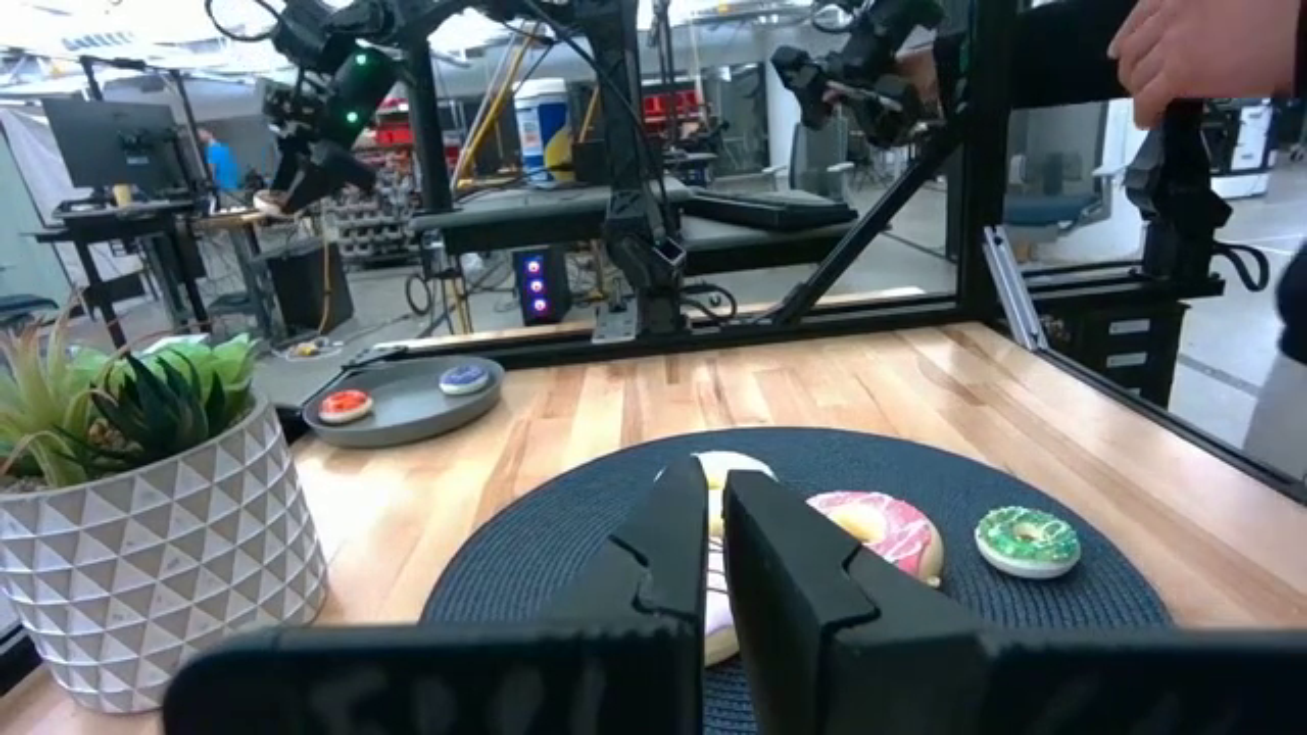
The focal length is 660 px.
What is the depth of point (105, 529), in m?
0.297
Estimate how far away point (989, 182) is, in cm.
70.5
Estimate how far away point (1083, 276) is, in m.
0.815
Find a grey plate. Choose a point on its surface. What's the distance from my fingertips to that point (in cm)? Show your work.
Where the fingertips would meet: pixel (720, 489), depth ≈ 11.0 cm
Grey plate: pixel (415, 415), depth ≈ 64.9 cm
Forward = object depth - fingertip depth = 64.9 - 11.0 = 53.9 cm
Right of the fingertips ≈ -24.9 cm
Down from the fingertips ≈ 2.2 cm
Distance = √(forward² + right² + down²) = √(53.9² + (-24.9)² + 2.2²) = 59.4 cm
